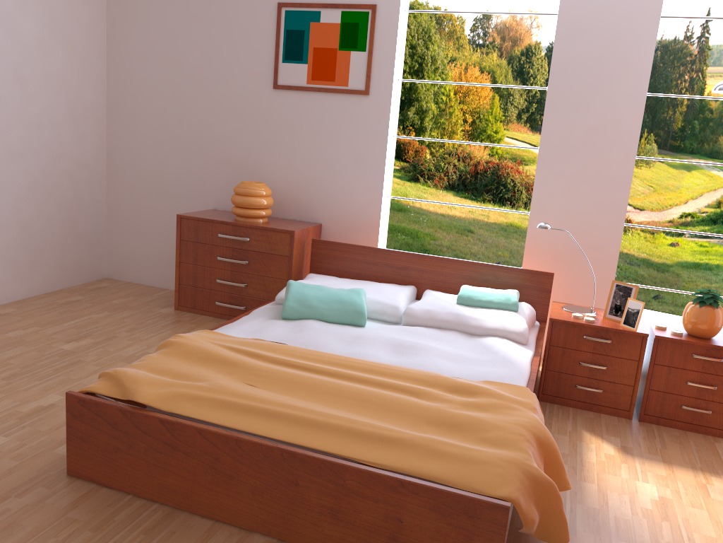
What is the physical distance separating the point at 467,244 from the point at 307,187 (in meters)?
2.28

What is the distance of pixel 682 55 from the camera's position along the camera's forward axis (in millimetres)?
4955

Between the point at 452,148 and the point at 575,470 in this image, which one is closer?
the point at 575,470

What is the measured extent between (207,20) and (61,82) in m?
1.02

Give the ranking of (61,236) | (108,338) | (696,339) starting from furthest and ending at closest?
1. (61,236)
2. (108,338)
3. (696,339)

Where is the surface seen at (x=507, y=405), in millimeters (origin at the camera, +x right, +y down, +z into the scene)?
(493, 453, 2118)

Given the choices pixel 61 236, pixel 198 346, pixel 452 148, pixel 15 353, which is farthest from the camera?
pixel 452 148

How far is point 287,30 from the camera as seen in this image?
3895 millimetres

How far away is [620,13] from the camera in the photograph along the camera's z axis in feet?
10.8

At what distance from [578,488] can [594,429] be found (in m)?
0.58

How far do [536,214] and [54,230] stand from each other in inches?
122

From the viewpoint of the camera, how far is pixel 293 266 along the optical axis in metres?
3.72

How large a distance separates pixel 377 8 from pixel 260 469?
286cm

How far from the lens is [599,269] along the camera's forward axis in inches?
140

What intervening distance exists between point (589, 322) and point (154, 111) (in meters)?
3.14

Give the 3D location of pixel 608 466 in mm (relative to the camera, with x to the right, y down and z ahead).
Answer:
(976, 773, 2478)

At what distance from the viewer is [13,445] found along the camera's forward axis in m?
2.25

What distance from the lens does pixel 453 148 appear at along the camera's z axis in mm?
5722

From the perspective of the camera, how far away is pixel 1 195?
12.2 feet

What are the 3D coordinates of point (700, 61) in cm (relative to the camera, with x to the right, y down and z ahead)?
(265, -164, 490)

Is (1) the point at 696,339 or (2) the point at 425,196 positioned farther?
(2) the point at 425,196

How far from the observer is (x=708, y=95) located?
490cm

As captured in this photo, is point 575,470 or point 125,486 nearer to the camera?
point 125,486
